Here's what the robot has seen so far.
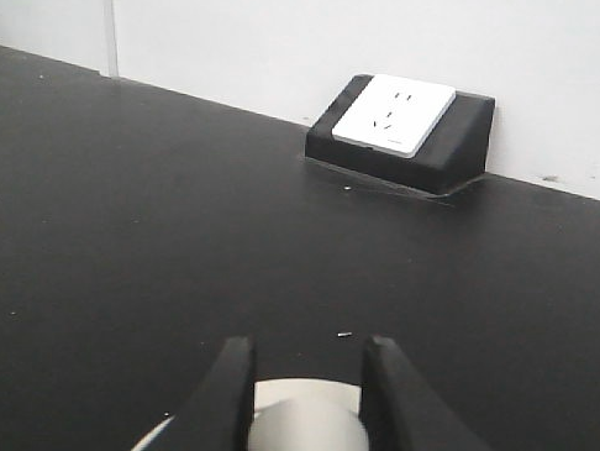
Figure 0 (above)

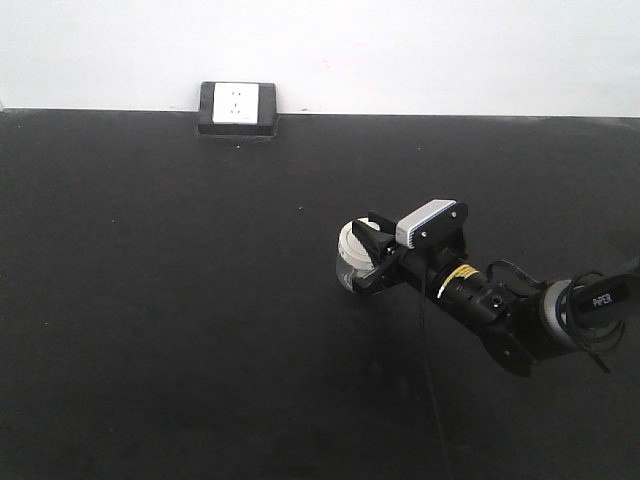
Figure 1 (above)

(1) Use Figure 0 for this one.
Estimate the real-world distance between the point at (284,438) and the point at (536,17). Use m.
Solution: My estimate is 0.494 m.
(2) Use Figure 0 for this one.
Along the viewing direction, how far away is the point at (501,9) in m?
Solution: Its depth is about 0.519 m.
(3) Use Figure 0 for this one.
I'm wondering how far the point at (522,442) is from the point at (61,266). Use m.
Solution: The distance is about 0.279 m.
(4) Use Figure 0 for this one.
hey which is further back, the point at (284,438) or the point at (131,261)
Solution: That would be the point at (131,261).
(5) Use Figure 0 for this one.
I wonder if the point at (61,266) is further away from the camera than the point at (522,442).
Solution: Yes.
